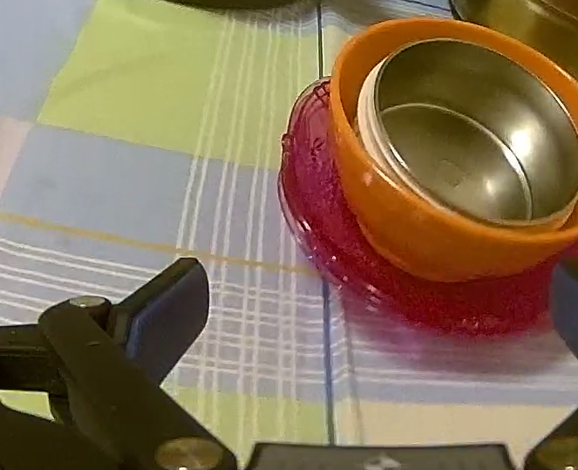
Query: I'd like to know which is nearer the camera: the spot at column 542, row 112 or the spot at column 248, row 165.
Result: The spot at column 542, row 112
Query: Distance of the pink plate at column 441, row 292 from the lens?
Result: Around 296 mm
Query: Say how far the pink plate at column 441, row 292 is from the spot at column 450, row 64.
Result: Around 121 mm
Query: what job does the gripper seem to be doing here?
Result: It seems to be stacking or unstacking dishes on a table, though the photo alone doesn't show which.
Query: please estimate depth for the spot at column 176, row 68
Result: Around 425 mm
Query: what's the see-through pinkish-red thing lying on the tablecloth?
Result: It looks like a clear plastic plate.
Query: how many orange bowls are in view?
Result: There is one orange bowl.
